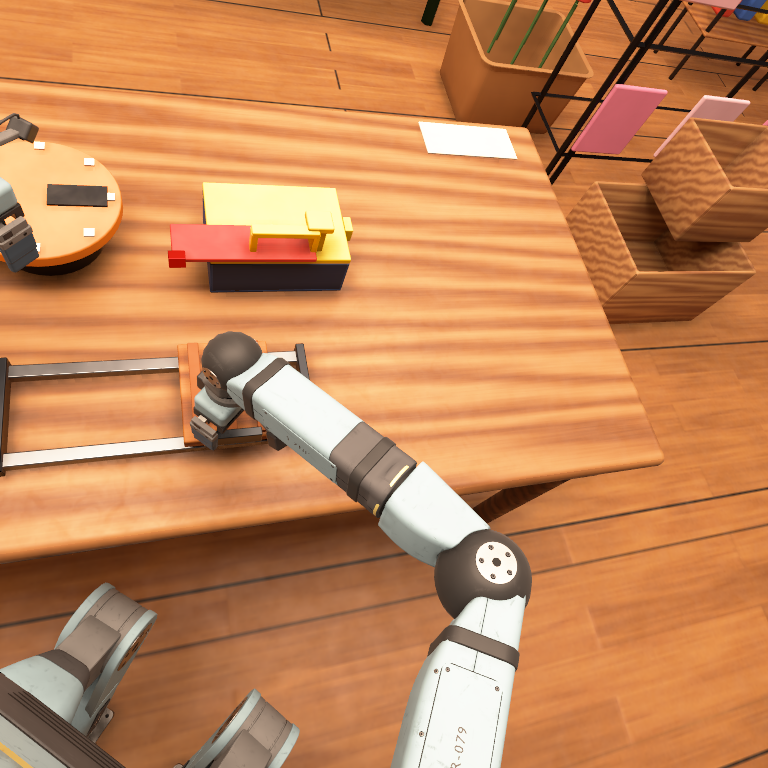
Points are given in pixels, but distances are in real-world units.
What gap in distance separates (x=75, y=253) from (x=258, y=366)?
18.62 inches

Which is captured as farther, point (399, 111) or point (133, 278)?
point (399, 111)

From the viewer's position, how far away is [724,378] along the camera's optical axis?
2.457 meters

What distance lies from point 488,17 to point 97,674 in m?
2.986

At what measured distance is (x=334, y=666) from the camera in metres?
1.558

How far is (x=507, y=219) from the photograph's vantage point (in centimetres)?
140.8

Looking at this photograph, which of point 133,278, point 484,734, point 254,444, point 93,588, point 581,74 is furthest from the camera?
point 581,74

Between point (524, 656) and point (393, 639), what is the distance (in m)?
0.412

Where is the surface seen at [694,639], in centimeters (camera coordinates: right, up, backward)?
(102.8, -84.6, -188.1)

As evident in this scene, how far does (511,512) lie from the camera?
6.250 ft

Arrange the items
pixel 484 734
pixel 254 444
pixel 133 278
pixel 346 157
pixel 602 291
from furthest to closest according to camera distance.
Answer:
pixel 602 291
pixel 346 157
pixel 133 278
pixel 254 444
pixel 484 734

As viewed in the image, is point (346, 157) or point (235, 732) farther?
point (346, 157)

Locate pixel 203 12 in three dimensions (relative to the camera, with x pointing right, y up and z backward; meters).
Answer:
(-0.824, 1.696, -2.593)

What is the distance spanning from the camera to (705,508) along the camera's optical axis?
212.7 cm

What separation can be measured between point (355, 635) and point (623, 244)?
5.402ft

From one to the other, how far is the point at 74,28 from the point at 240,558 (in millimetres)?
2259

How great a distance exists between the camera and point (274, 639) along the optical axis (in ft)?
5.076

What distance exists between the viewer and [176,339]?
3.386ft

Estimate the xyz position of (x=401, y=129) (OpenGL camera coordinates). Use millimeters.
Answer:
(45, 649, -1449)

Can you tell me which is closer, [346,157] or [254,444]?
[254,444]

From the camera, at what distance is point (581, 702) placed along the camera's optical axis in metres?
1.693

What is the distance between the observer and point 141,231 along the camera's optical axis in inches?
43.77

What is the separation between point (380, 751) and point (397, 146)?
61.58 inches
